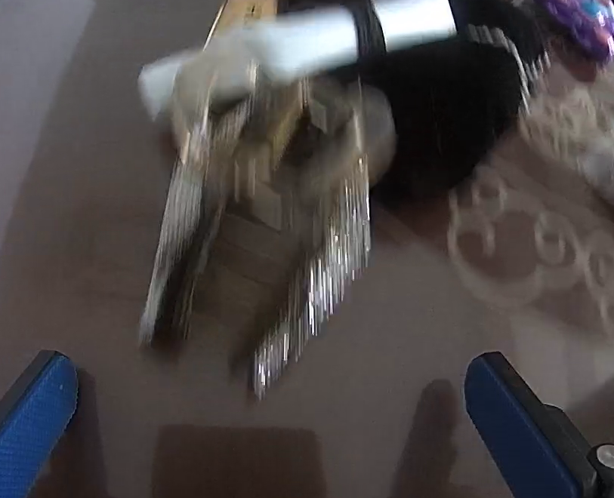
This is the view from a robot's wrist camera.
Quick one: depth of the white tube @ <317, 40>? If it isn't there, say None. 0.123 m
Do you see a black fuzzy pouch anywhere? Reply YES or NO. YES
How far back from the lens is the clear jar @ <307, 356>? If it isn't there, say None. None
